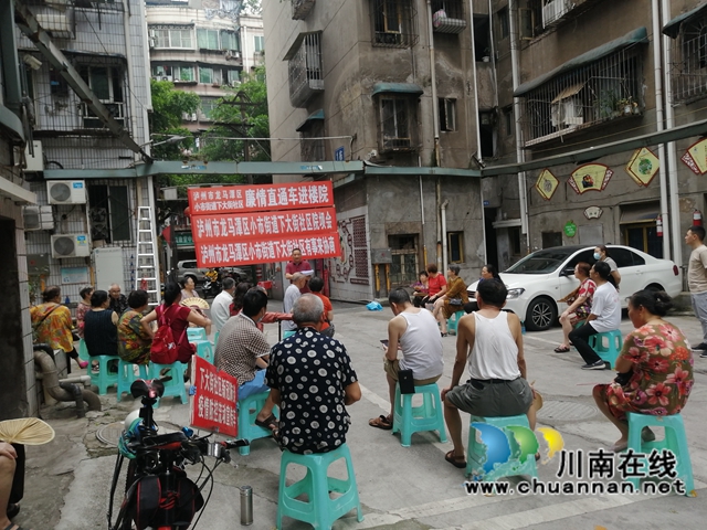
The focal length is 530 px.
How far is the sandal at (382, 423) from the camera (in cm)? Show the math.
Edge pixels: (368, 420), (392, 426)
Physical span ≈ 22.0 cm
Apparent span = √((392 − 368)² + (426 − 420)²) = 25 px
Distance = focal length × physical span ÷ apparent span = 530 × 22.0 ÷ 25 = 466.4 cm
